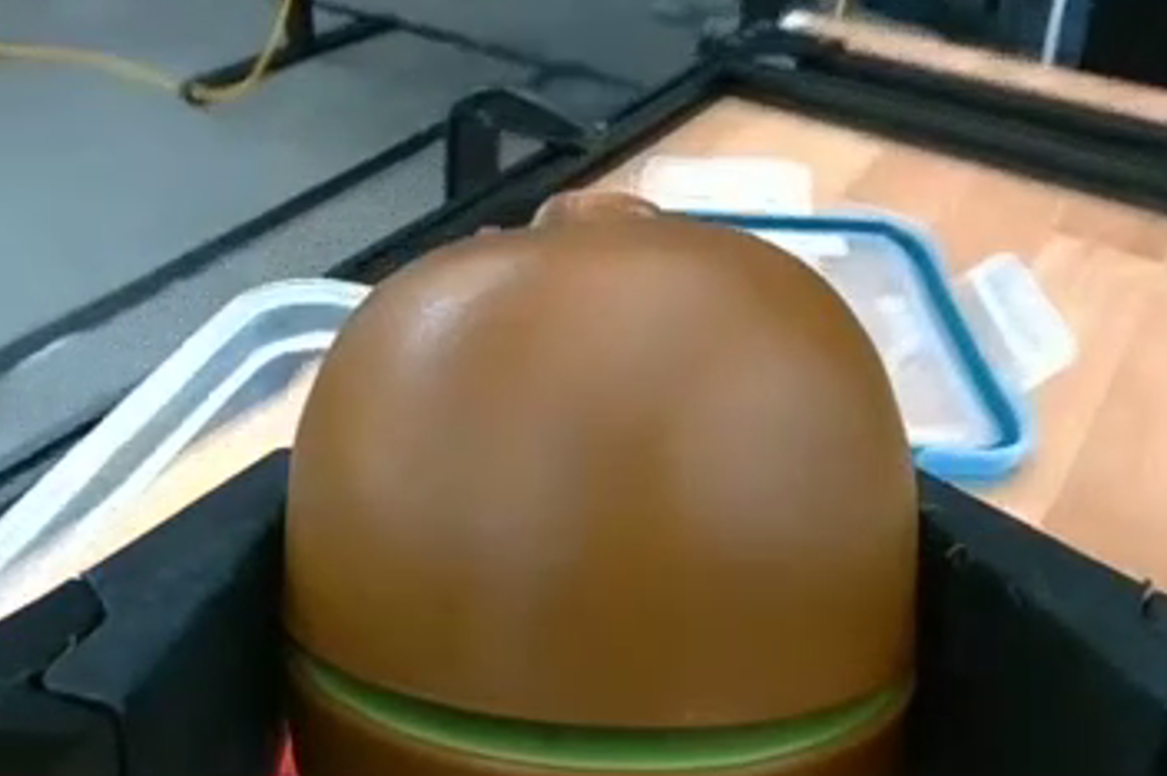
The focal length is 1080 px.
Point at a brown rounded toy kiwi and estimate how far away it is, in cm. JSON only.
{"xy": [601, 591], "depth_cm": 7.3}
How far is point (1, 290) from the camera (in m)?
2.009
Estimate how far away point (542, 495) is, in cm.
7.4
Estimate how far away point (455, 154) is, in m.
0.540
